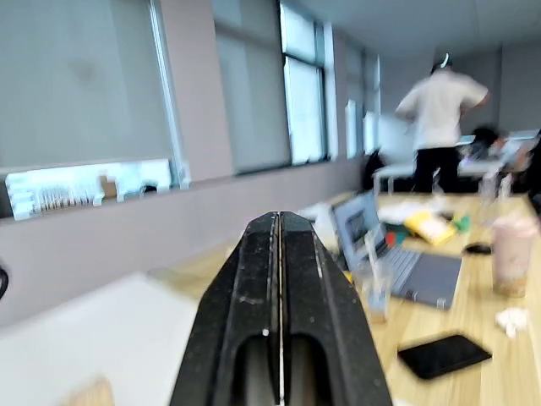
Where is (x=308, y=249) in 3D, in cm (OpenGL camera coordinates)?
(0.9, -1.0, -6.9)

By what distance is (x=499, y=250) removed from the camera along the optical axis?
628 mm

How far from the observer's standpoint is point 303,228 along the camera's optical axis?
0.256 feet

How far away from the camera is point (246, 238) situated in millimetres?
74

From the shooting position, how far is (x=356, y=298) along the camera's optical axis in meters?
0.061

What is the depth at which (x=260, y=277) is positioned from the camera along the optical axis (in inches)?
2.40

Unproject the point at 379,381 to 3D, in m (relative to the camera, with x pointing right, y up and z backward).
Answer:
(0.021, -0.035, -0.053)

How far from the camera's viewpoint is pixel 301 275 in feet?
0.201

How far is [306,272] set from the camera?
62mm

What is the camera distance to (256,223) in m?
0.082

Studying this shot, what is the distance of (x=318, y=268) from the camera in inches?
2.49
